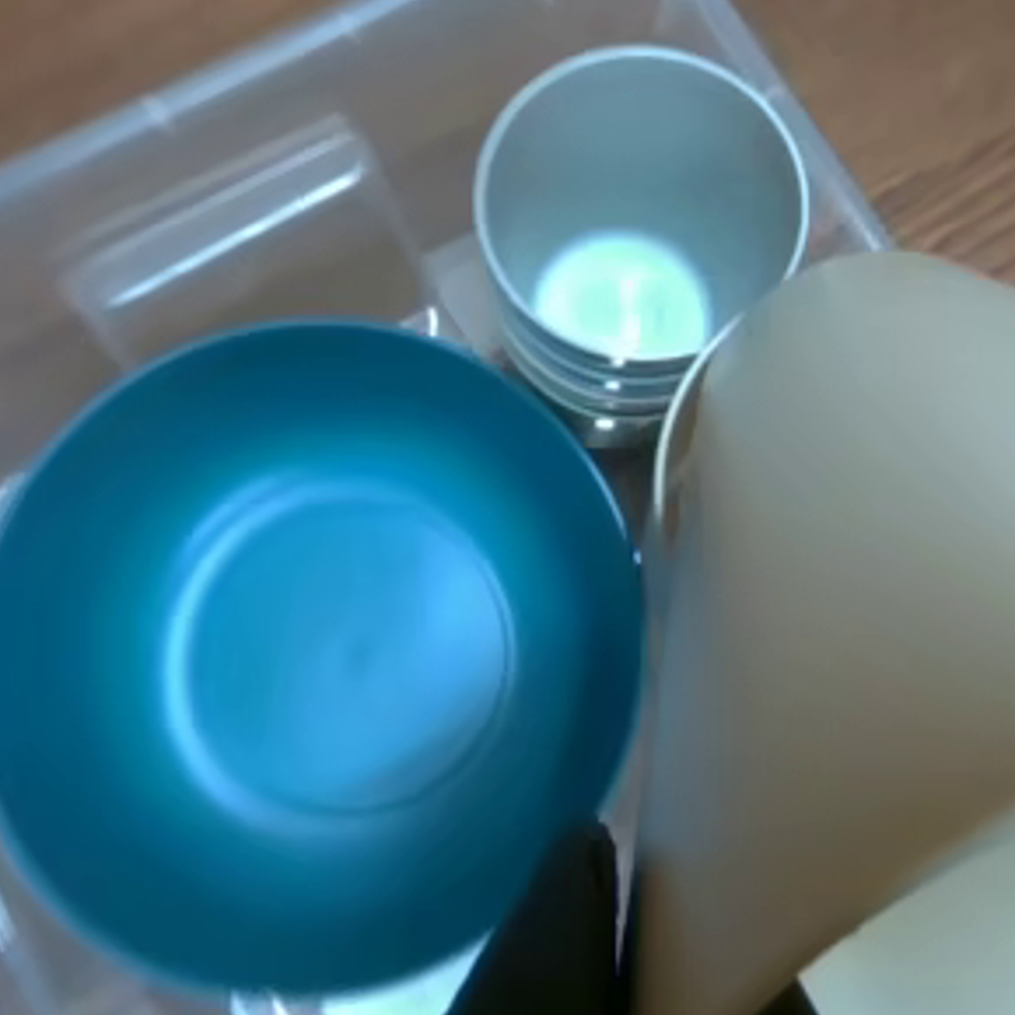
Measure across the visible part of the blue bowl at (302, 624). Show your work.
Actual span ≈ 16.8 cm
Edge pixels: (67, 915), (531, 396)
Apparent span = √((531 − 67)² + (915 − 396)²) = 696 px
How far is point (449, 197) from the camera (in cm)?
34.5
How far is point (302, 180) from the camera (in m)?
0.309
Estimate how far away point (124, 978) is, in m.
0.309
